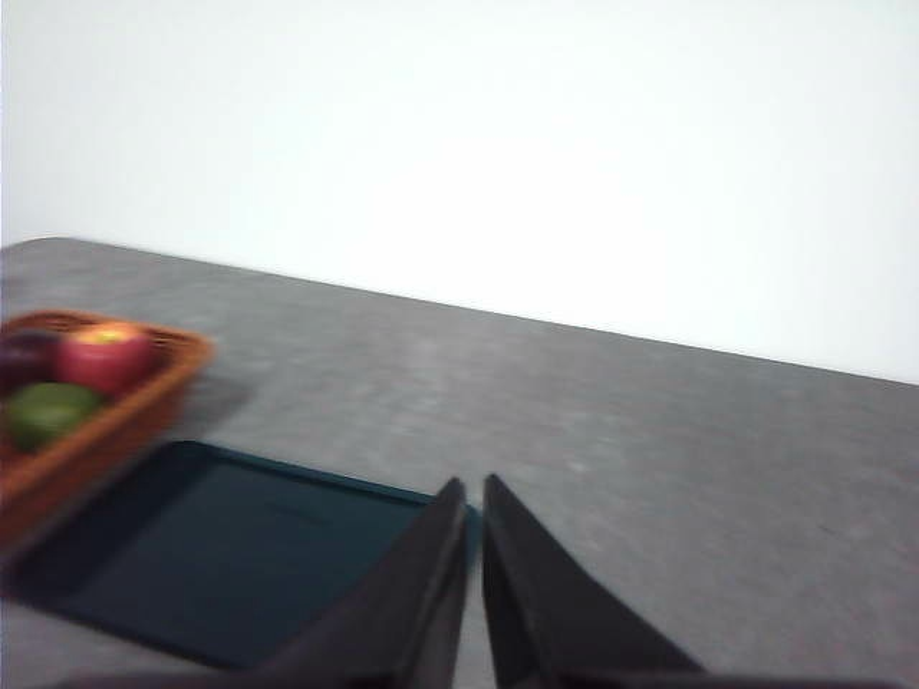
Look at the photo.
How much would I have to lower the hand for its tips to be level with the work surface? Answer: 0.243 m
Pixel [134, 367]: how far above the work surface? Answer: 0.060 m
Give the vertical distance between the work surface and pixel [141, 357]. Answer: 0.064 m
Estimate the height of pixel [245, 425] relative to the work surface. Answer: 0.000 m
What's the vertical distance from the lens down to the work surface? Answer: 0.325 m
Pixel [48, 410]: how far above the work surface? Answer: 0.056 m
